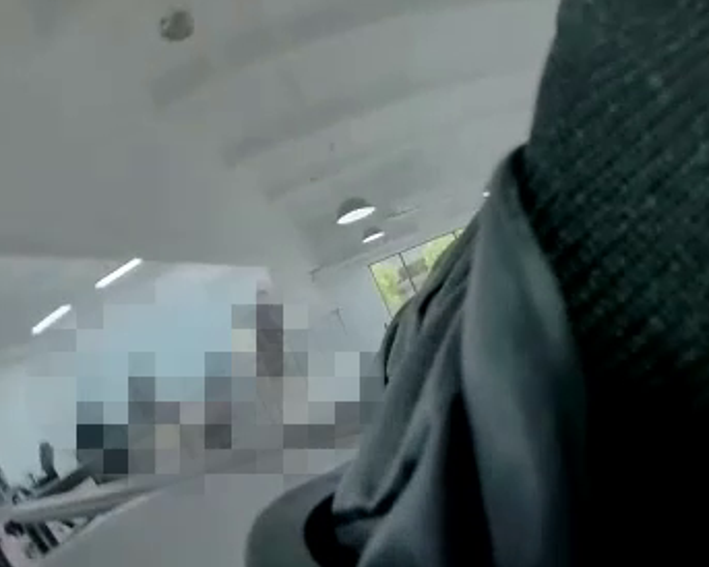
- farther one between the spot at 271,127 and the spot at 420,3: spot at 271,127
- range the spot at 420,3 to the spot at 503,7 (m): 1.1
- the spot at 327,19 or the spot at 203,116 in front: spot at 327,19
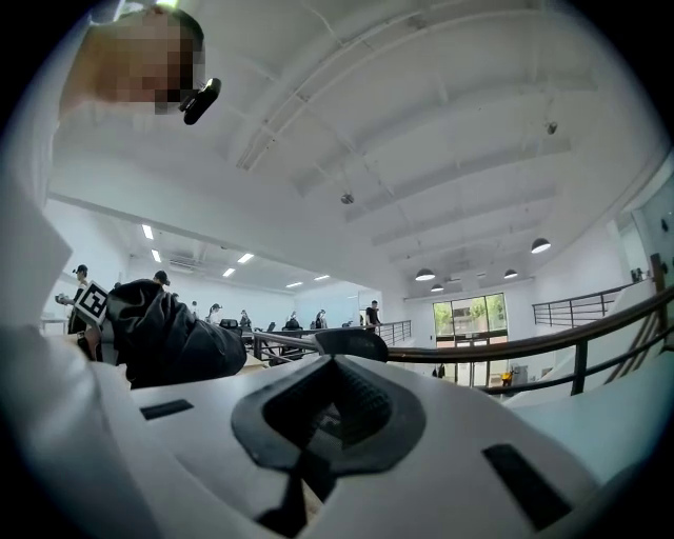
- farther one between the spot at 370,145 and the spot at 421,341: spot at 421,341
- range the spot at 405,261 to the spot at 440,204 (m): 2.8
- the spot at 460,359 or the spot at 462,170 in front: spot at 460,359
